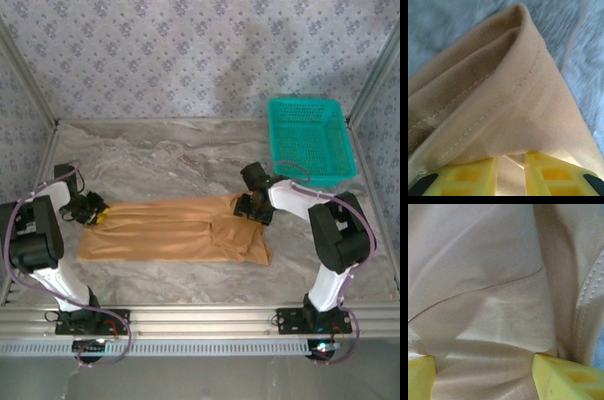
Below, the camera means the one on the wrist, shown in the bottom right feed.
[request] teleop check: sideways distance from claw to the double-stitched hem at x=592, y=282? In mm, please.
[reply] 52 to the right
